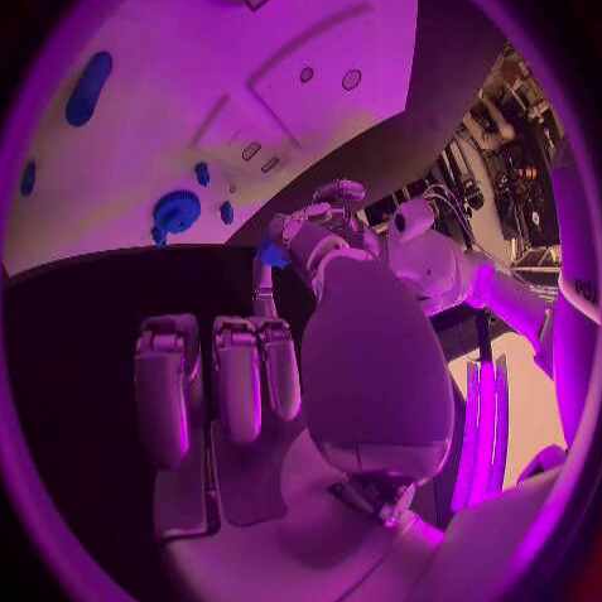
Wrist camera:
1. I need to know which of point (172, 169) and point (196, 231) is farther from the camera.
point (196, 231)
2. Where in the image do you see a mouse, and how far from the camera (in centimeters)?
I don't see a mouse.
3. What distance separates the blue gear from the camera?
~16.2 centimeters
